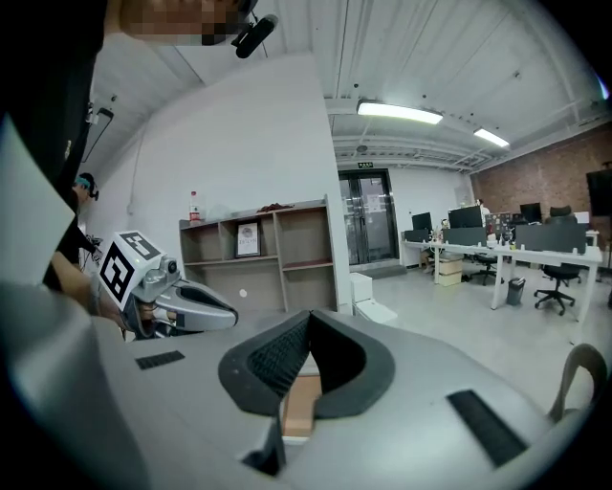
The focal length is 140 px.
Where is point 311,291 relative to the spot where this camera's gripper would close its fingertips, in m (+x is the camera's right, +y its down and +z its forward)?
(0.019, 0.236, 0.705)

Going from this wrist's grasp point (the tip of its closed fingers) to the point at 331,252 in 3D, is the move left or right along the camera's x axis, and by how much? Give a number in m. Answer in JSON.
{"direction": "right", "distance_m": 0.113}

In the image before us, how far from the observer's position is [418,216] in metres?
2.701

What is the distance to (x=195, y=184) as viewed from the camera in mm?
816

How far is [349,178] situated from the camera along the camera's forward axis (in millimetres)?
3510

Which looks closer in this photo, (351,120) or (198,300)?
(198,300)

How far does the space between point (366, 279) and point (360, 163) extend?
91.10 inches

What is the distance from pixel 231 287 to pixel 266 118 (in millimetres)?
1141

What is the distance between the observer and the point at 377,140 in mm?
2245

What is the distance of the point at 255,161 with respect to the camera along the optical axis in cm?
79.7

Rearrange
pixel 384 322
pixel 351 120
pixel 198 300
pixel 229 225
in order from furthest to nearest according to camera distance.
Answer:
pixel 351 120 > pixel 384 322 > pixel 229 225 > pixel 198 300

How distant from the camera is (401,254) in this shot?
3.411m

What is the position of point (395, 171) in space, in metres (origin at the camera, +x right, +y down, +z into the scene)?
(2.328, -1.881, 3.367)

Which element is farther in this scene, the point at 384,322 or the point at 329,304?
the point at 384,322

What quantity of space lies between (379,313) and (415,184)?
12.270 feet

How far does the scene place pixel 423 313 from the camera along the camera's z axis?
4.909 feet

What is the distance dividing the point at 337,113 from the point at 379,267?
3359 millimetres

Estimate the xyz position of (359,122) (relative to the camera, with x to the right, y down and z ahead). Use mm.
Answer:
(818, -1944, 1923)

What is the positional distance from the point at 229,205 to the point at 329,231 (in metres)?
0.634

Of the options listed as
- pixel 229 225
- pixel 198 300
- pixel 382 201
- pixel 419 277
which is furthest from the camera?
pixel 382 201

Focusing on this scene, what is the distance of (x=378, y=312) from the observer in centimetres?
138.8

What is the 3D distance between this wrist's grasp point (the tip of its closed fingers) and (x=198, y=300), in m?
0.181

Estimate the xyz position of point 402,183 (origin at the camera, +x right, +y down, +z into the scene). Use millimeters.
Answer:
(2495, -1562, 3362)

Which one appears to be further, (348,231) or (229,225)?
(348,231)

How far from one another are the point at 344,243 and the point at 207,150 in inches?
44.20

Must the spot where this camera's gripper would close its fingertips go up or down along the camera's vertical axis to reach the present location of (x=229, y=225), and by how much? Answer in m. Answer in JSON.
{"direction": "up", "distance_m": 0.145}

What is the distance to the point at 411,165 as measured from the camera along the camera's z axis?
321.4 cm
